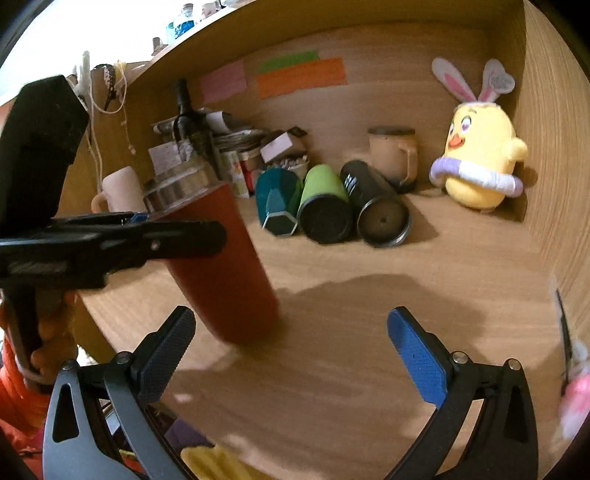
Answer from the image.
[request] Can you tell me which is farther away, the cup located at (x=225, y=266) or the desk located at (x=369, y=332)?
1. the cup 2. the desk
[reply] 2
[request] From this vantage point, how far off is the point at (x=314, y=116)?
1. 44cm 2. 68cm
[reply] 1
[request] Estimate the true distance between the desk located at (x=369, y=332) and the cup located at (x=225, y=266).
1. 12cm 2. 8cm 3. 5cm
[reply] 1
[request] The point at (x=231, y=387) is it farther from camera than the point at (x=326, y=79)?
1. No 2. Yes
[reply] 1
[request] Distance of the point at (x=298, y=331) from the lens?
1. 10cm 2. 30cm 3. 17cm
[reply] 3
